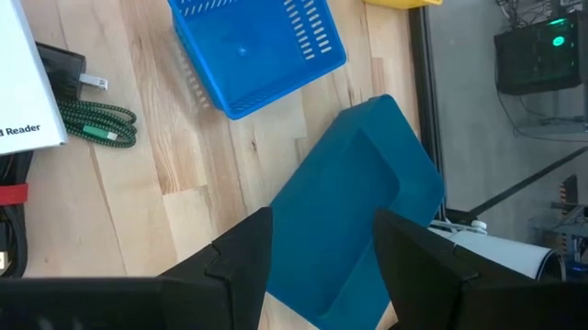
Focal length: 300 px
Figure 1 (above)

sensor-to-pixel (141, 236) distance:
27.1cm.
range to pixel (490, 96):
234.0cm.
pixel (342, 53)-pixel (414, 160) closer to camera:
Pixel (342, 53).
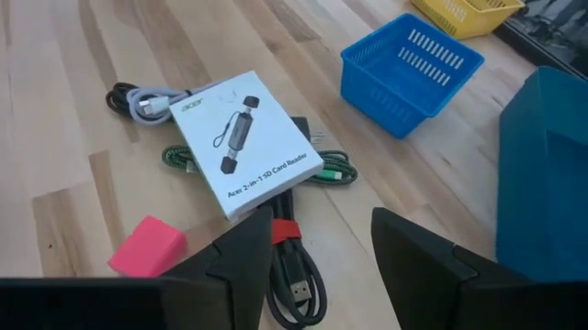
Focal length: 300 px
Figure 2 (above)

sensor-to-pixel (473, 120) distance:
37.6cm.
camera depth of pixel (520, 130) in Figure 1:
263.5cm.
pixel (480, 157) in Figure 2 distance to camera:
34.1cm.
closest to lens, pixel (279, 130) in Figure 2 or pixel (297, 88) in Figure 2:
Pixel (279, 130) in Figure 2.
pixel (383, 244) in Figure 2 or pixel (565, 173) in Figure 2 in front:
Pixel (383, 244) in Figure 2.
